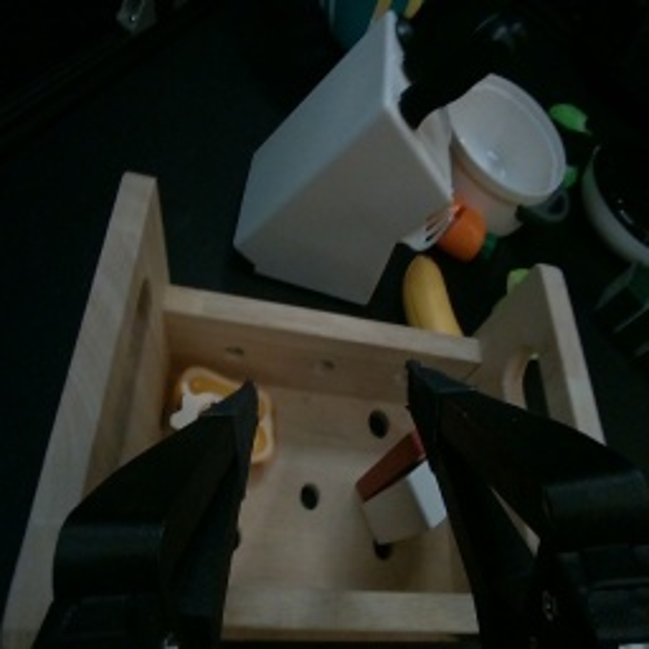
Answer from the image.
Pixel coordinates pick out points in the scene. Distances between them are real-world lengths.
(1) Distance between the spot at pixel (x=122, y=533) and the spot at pixel (x=117, y=586) please
Answer in a sentence.
Solution: Measured point to point, the spot at pixel (x=122, y=533) and the spot at pixel (x=117, y=586) are 0.7 cm apart.
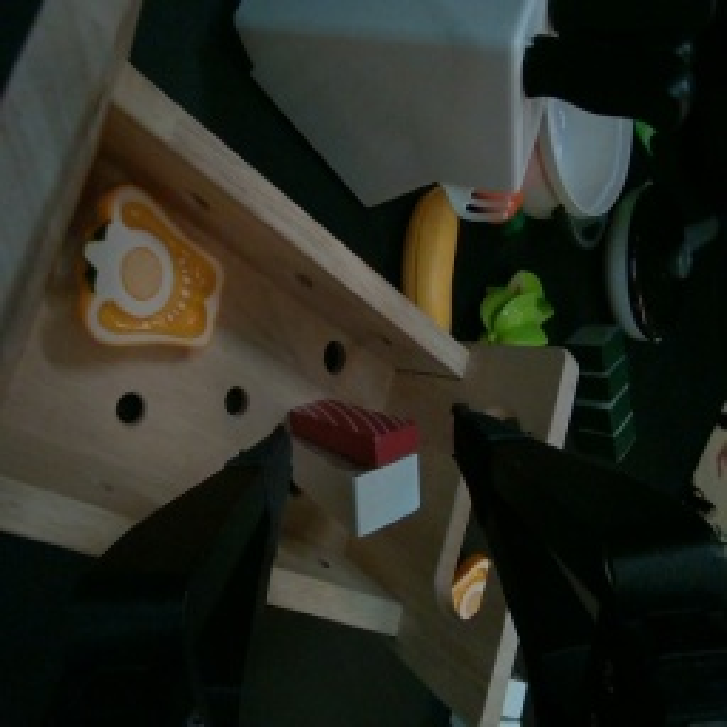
(2) Distance between the spot at pixel (x=129, y=614) and the spot at pixel (x=69, y=651) please
Answer in a sentence.
Solution: Measured point to point, the spot at pixel (x=129, y=614) and the spot at pixel (x=69, y=651) are 1.0 cm apart.
